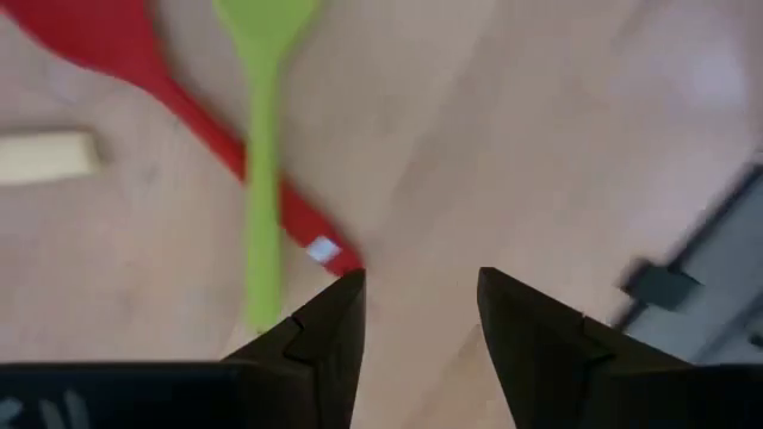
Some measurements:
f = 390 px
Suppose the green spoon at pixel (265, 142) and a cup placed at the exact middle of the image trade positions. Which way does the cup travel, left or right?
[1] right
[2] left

2

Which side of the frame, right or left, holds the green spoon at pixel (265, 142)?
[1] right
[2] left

2

